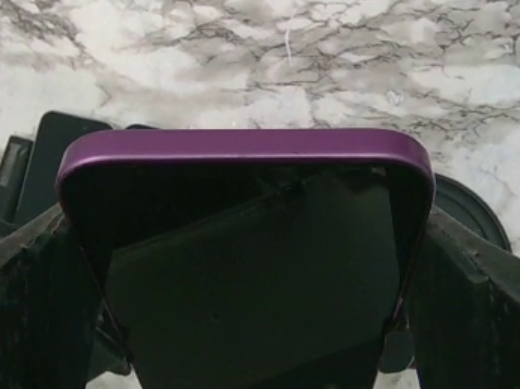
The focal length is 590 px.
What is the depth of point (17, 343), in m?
0.093
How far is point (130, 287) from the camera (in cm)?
13.1
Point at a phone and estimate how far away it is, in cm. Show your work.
Position in the image: (251, 250)
Opposite edges: (101, 280), (406, 280)
Span in pixels = 406 - 101 = 305 px
Physical span: about 6.8 cm
Depth = focal length * physical span / span in pixels = 590 * 6.8 / 305 = 13.2 cm
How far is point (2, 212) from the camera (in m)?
0.433
